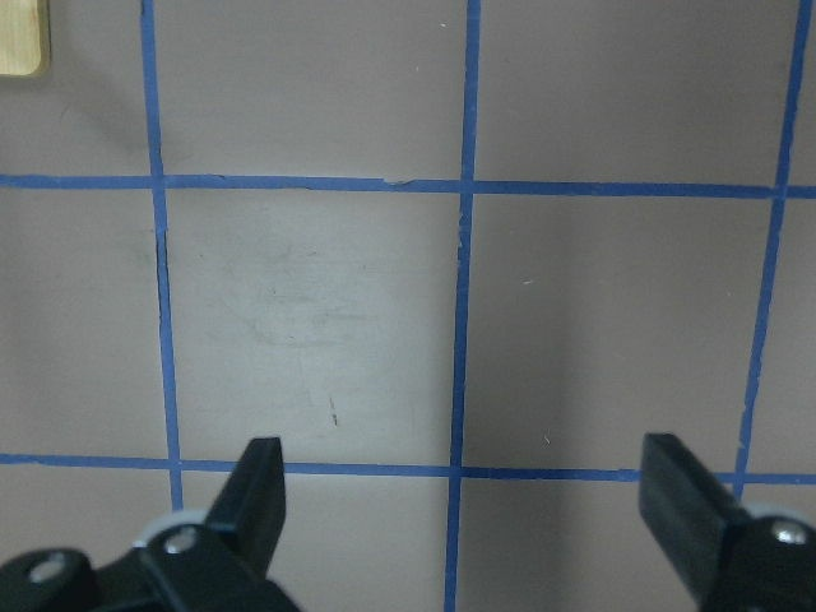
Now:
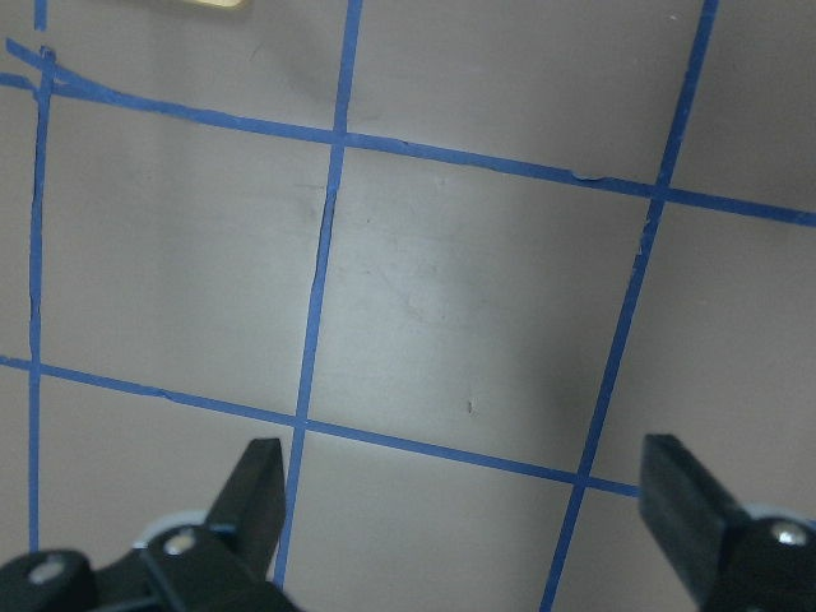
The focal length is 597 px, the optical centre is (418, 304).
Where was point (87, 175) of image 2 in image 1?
out of view
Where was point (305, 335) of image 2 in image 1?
[162, 377]
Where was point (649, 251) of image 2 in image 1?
[469, 242]
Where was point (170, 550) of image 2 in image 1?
on the gripper
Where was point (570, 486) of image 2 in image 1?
[446, 479]
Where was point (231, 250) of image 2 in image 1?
[74, 306]
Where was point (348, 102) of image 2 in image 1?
[160, 147]
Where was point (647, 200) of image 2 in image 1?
[456, 195]
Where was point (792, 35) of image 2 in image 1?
[552, 25]
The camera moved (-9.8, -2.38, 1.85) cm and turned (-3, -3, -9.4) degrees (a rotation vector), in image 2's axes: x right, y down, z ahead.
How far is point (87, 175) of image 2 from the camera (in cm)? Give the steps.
Match in image 1: out of view, so can't triangulate
Estimated depth ≈ 46.9 cm
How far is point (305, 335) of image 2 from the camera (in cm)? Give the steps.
Match in image 1: (162, 377)
Lens distortion: small
Without the rotation = (162, 377) rotated by (3, 3, 9.4) degrees = (193, 305)
Parallax in x = 193 − 305 = -112 px
Pixels from centre = 193 − 418 = -225 px
Depth = (focal length × move right − pixels from centre × move ahead) ÷ parallax = (597 × (-9.8) − (-225) × 1.85) ÷ (-112) = (-5850.6 − (-416.25)) ÷ (-112) = -5434.35 ÷ (-112) = 48.5 cm
